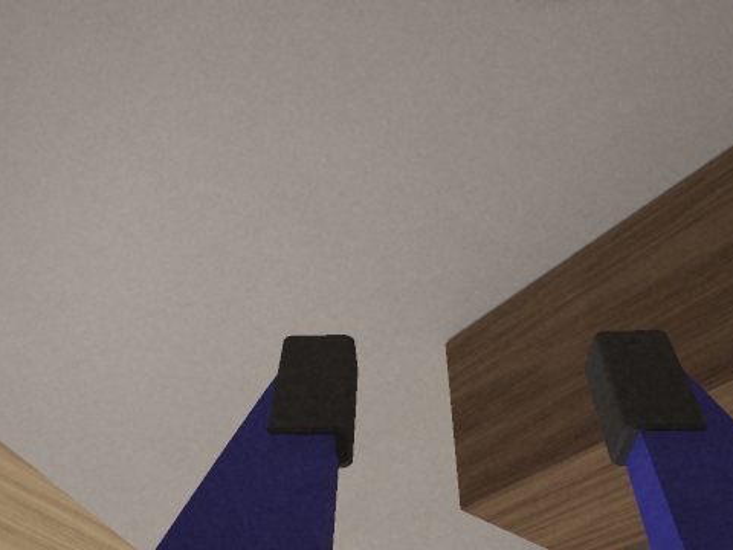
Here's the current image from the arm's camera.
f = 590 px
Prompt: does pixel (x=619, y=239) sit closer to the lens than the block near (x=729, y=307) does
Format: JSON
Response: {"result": false}

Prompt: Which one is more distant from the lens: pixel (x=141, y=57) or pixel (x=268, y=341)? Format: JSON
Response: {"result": "pixel (x=268, y=341)"}

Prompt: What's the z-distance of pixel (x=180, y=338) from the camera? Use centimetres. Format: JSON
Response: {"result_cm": 16.6}

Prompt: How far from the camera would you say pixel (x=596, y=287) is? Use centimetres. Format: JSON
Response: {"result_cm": 13.0}

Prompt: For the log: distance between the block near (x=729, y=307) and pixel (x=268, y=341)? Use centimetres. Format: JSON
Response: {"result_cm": 11.3}

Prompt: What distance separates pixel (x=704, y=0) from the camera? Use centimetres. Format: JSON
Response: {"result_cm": 10.1}

